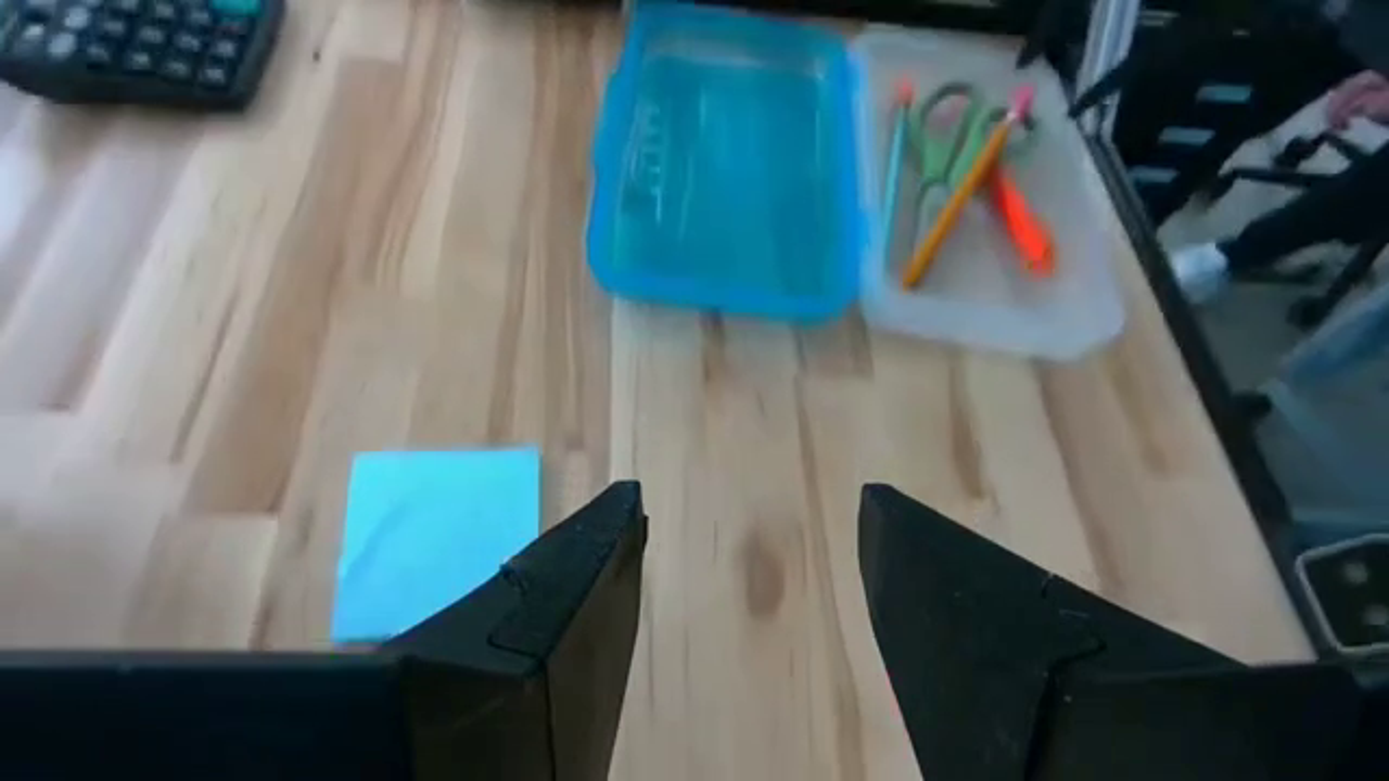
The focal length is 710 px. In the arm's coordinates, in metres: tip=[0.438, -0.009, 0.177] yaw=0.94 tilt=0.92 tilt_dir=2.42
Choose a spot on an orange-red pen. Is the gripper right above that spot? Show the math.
Orange-red pen: pixel (1021, 222)
Going straight down, the gripper lands at: (670, 711)
Gap right in the picture ≈ 0.201 m
Gap up in the picture ≈ 0.267 m
Picture right, in the arm's axes = (cos(yaw), sin(yaw)) = (cos(0.94), sin(0.94)) = (0.590, 0.808)
Picture up, in the arm's axes = (-sin(yaw), cos(yaw)) = (-0.808, 0.590)
Move = gap right · picture right + gap up · picture up = 0.201 · (0.590, 0.808) + 0.267 · (-0.808, 0.590) = (-0.097, 0.320) m
New position = tip + move = (0.438, -0.009) + (-0.097, 0.320) = (0.341, 0.311) m
Distance to move = √((-0.097)² + 0.320²) = 0.334 m
Lined up (within 0.02 m)? 0.334 ≥ 0.02, so no
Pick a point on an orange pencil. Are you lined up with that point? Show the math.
Orange pencil: pixel (953, 200)
Going straight down, the gripper lands at: (670, 711)
Gap right in the picture ≈ 0.159 m
Gap up in the picture ≈ 0.276 m
Picture right, in the arm's axes = (cos(yaw), sin(yaw)) = (cos(0.94), sin(0.94)) = (0.590, 0.808)
Picture up, in the arm's axes = (-sin(yaw), cos(yaw)) = (-0.808, 0.590)
Move = gap right · picture right + gap up · picture up = 0.159 · (0.590, 0.808) + 0.276 · (-0.808, 0.590) = (-0.129, 0.291) m
New position = tip + move = (0.438, -0.009) + (-0.129, 0.291) = (0.309, 0.282) m
Distance to move = √((-0.129)² + 0.291²) = 0.318 m
Lined up (within 0.02 m)? 0.318 ≥ 0.02, so no
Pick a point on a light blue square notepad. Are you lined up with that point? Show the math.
Light blue square notepad: pixel (441, 534)
Going straight down, the gripper lands at: (670, 711)
Gap right in the picture ≈ -0.094 m
Gap up in the picture ≈ 0.063 m
Picture right, in the arm's axes = (cos(yaw), sin(yaw)) = (cos(0.94), sin(0.94)) = (0.590, 0.808)
Picture up, in the arm's axes = (-sin(yaw), cos(yaw)) = (-0.808, 0.590)
Move = gap right · picture right + gap up · picture up = -0.094 · (0.590, 0.808) + 0.063 · (-0.808, 0.590) = (-0.106, -0.039) m
New position = tip + move = (0.438, -0.009) + (-0.106, -0.039) = (0.332, -0.048) m
Distance to move = √((-0.106)² + (-0.039)²) = 0.113 m
Lined up (within 0.02 m)? 0.113 ≥ 0.02, so no
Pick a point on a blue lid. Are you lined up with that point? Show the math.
Blue lid: pixel (723, 161)
Going straight down, the gripper lands at: (670, 711)
Gap right in the picture ≈ 0.024 m
Gap up in the picture ≈ 0.303 m
Picture right, in the arm's axes = (cos(yaw), sin(yaw)) = (cos(0.94), sin(0.94)) = (0.590, 0.808)
Picture up, in the arm's axes = (-sin(yaw), cos(yaw)) = (-0.808, 0.590)
Move = gap right · picture right + gap up · picture up = 0.024 · (0.590, 0.808) + 0.303 · (-0.808, 0.590) = (-0.231, 0.198) m
New position = tip + move = (0.438, -0.009) + (-0.231, 0.198) = (0.207, 0.189) m
Distance to move = √((-0.231)² + 0.198²) = 0.304 m
Lined up (within 0.02 m)? 0.304 ≥ 0.02, so no
